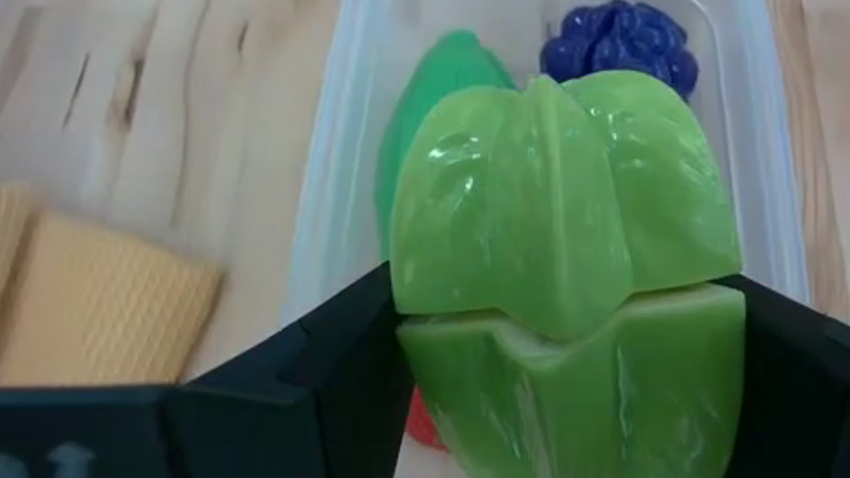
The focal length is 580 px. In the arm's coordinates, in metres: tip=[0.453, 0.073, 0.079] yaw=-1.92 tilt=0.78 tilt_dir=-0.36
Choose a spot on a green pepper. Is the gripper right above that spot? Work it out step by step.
Green pepper: at (565, 261)
Going straight down, the gripper lands at: (538, 274)
Error right in the picture ≈ 0.001 m
Error up in the picture ≈ -0.007 m (measured in the arm's xy plane; from this camera angle, the point appears above the landing spot)
Picture right, in the arm's axes = (cos(yaw), sin(yaw)) = (cos(-1.92), sin(-1.92)) = (-0.342, -0.940)
Picture up, in the arm's axes = (-sin(yaw), cos(yaw)) = (0.940, -0.342)
Move = error right × picture right + error up × picture up = 0.001 × (-0.342, -0.940) + (-0.007) × (0.940, -0.342) = (-0.007, 0.001) m
Target = tip + move = (0.453, 0.073) + (-0.007, 0.001) = (0.446, 0.074) m
Length of the move = √((-0.007)² + 0.001²) = 0.007 m
Lined up (within 0.02 m)? 0.007 < 0.02, so yes
